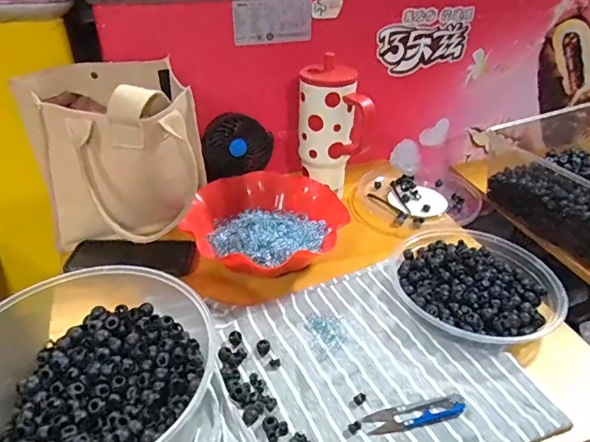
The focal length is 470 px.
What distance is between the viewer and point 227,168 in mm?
772

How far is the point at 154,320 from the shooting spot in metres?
0.49

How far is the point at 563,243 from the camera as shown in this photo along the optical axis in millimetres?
751

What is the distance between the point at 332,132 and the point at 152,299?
35.3 cm

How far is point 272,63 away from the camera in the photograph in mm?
773

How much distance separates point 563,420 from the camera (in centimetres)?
45.9

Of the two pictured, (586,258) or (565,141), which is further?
(565,141)

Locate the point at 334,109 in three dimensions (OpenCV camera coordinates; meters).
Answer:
(0.059, -0.164, 0.683)

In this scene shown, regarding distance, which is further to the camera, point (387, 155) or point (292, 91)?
point (387, 155)

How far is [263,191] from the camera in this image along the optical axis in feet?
2.44

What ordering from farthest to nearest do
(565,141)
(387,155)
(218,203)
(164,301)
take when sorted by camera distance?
1. (565,141)
2. (387,155)
3. (218,203)
4. (164,301)

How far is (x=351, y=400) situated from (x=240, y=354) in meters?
0.13

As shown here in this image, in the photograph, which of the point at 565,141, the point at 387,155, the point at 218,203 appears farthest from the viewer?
the point at 565,141

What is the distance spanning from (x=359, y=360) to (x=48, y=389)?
315mm

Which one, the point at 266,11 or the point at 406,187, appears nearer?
the point at 266,11

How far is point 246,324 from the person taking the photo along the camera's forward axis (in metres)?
0.56

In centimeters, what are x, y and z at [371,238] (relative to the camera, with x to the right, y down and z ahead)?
(11.8, 2.7, 71.2)

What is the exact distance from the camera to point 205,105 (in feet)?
2.53

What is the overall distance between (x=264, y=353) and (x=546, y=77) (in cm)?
85.5

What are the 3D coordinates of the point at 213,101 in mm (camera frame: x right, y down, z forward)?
(-136, -198, 771)

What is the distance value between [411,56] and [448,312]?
50.7 cm

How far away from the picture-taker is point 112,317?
0.48 metres

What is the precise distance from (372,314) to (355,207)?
0.26 m
